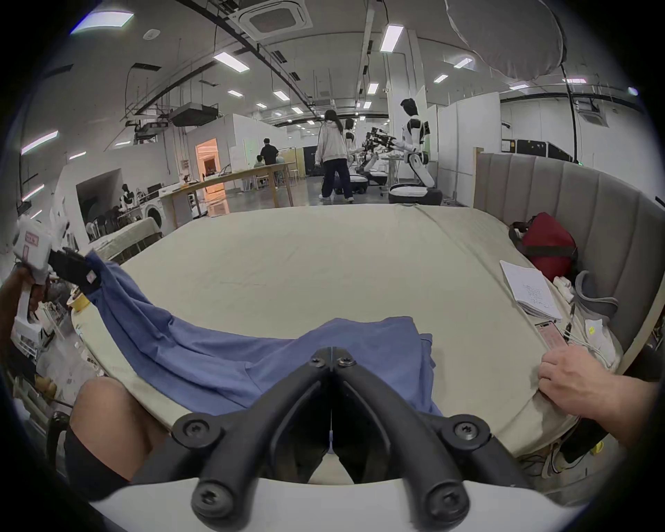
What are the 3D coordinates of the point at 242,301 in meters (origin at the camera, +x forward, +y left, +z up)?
(0.386, 0.193, -0.075)

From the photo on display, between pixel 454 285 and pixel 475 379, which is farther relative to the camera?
pixel 454 285

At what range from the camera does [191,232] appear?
970mm

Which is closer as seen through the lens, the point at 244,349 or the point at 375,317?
the point at 244,349

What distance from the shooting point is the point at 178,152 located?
5.08m

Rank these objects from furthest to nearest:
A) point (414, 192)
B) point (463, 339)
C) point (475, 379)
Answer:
point (414, 192) > point (463, 339) > point (475, 379)

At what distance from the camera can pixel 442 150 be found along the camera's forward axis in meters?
2.95

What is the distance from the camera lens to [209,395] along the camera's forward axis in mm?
195

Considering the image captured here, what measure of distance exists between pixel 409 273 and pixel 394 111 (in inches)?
235.43

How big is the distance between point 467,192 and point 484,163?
85.89 inches

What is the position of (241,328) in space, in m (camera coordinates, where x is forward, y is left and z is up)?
(0.316, 0.163, -0.112)

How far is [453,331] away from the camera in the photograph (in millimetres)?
272

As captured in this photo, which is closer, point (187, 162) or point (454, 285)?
point (454, 285)

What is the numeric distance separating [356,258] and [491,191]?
2.804 feet

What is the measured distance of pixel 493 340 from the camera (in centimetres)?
23.6

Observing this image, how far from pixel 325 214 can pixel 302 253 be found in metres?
0.44

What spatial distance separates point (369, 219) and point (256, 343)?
690 millimetres

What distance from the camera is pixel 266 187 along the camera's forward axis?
6204mm

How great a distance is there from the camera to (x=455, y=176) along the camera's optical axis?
2663 millimetres

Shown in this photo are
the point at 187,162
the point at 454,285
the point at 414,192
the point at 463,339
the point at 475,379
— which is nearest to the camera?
the point at 475,379

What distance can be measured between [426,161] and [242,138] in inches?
265.64

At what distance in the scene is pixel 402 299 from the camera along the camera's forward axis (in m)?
0.36

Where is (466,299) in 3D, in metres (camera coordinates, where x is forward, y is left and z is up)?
(0.332, -0.269, -0.067)
